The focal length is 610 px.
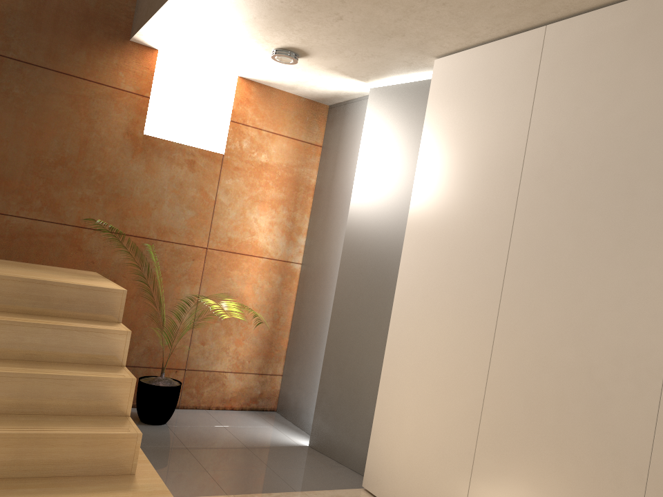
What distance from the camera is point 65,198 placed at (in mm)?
4064

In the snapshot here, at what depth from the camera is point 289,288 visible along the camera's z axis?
4.94 meters

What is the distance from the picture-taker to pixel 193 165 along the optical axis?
449cm

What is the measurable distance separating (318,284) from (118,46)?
86.1 inches

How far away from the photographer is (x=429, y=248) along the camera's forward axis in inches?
129

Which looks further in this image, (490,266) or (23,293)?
(23,293)

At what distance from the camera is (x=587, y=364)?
2366 millimetres

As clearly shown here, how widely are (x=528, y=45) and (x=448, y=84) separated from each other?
1.82 feet

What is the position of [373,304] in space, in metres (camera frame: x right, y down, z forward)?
(0.27, 0.36, 3.91)

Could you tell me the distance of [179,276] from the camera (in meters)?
4.48

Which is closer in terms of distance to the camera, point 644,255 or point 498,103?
point 644,255

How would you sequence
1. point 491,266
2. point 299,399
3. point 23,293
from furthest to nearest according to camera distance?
point 299,399
point 23,293
point 491,266

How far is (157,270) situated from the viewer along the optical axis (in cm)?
440

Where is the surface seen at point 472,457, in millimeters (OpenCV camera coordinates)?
(643, 959, 2791)

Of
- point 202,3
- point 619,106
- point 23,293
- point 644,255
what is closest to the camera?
point 644,255

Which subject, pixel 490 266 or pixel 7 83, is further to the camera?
pixel 7 83

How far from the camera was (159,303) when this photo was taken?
14.5 ft

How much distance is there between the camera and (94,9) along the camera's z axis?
13.4ft

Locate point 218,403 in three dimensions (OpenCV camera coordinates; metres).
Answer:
(-0.87, 1.19, 4.70)

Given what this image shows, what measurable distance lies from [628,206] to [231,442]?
2821mm

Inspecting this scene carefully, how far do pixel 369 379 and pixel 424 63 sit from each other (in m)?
1.96

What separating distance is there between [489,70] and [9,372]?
8.70 ft

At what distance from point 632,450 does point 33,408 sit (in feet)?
7.95
